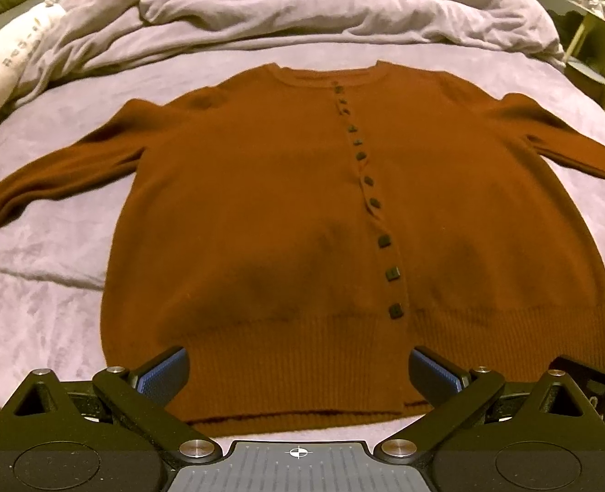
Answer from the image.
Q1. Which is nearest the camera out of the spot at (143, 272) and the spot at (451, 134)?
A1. the spot at (143, 272)

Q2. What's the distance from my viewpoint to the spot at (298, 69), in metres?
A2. 0.495m

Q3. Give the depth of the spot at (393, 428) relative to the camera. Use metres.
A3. 0.201m

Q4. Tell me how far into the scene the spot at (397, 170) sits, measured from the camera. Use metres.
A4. 0.323m

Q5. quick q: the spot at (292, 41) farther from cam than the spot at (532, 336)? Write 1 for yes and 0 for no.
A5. 1

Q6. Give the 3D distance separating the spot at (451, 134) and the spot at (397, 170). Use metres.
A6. 0.116m

